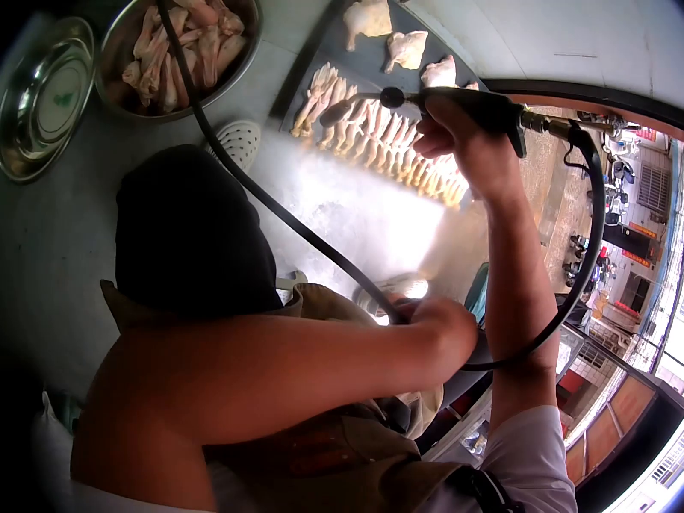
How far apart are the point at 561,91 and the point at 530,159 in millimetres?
2117

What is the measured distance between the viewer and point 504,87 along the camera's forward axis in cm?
74.0

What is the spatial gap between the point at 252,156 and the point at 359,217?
362mm

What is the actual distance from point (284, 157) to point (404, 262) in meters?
0.54

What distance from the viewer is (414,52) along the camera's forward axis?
1.701 feet

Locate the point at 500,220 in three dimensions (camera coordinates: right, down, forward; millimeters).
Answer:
(147, -33, 211)

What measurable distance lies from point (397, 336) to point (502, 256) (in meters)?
0.14

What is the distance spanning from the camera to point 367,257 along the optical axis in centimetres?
82.4

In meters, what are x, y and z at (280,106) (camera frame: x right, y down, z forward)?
(-0.146, -0.343, 0.524)

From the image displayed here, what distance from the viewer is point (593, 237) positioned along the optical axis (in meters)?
0.13

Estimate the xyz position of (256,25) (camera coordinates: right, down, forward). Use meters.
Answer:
(-0.179, -0.451, 0.346)

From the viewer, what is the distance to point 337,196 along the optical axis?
0.70 meters

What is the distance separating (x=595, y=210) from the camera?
0.12 m

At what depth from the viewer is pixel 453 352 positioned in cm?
20.0

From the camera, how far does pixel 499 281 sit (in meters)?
0.24

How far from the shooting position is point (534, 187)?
2412 millimetres
